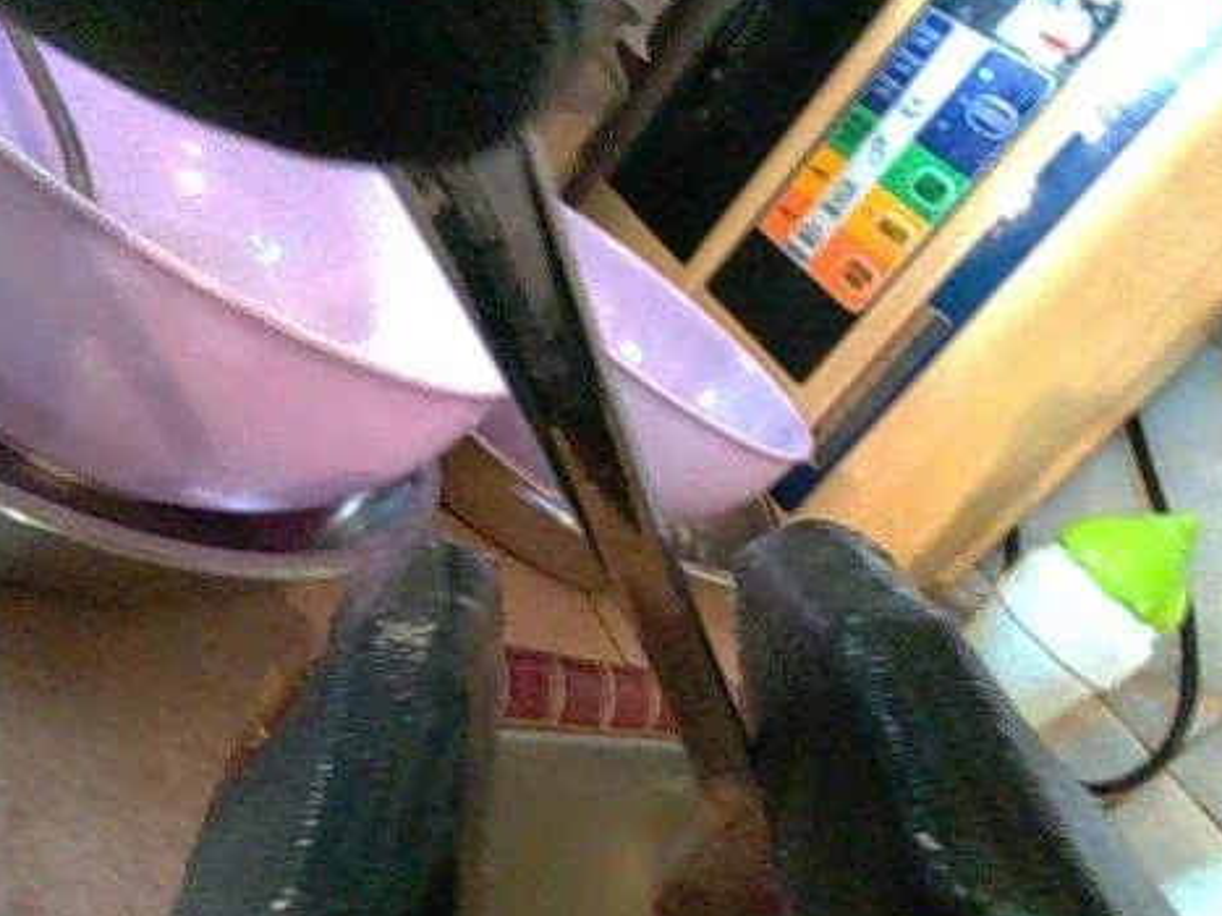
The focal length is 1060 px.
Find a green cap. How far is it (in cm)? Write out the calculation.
Pixel: (1139, 558)
Endpoints: (1129, 516), (1129, 608)
Apparent size = 608 - 516 = 92 px
Actual size ~ 3.2 cm
Distance from the camera = focal length * actual size / apparent size = 1060 * 3.2 / 92 = 36.9 cm
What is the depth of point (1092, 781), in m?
0.422
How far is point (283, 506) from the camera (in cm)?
19.0
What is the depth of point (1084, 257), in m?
0.331
